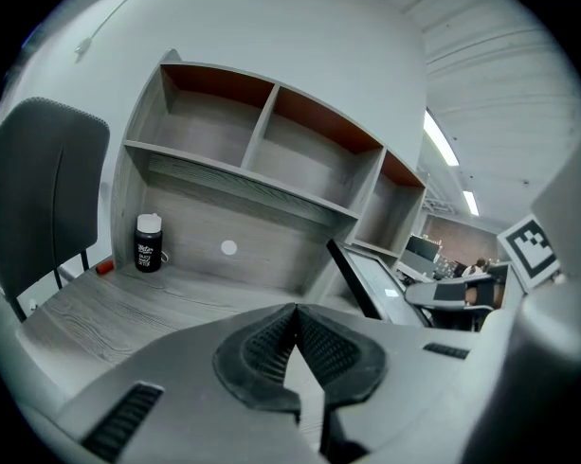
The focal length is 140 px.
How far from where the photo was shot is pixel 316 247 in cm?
49.1

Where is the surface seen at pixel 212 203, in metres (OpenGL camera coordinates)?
(-0.224, 0.084, -0.379)

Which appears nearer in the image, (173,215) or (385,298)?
(385,298)

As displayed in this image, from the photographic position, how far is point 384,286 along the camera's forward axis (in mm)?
147

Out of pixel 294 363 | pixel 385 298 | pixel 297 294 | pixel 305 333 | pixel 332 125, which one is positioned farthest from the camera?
pixel 297 294

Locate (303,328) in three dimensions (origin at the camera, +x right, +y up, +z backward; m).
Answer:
(0.010, -0.070, -0.092)

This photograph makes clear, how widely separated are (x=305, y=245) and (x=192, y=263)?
0.383 meters

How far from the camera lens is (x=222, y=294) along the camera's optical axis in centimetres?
37.3

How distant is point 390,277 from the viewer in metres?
0.172

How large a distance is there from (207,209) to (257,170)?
184 mm

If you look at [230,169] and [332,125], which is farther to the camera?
[332,125]

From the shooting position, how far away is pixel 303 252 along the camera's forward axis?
48.7cm

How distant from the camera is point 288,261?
1.590 ft

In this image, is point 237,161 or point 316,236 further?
point 316,236

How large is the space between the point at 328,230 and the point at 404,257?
8.280ft

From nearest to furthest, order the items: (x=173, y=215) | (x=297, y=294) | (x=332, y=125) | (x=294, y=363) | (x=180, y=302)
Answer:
(x=294, y=363) < (x=180, y=302) < (x=332, y=125) < (x=173, y=215) < (x=297, y=294)

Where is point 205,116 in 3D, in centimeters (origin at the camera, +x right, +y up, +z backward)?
(-23.9, 32.6, -30.1)

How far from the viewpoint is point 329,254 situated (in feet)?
1.413

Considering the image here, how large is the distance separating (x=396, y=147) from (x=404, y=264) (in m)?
2.413

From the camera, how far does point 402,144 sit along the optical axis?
450 millimetres

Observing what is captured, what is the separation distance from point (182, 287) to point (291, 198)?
40.2 cm

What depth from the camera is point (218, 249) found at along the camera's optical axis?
0.421 metres

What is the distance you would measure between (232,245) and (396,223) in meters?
0.597
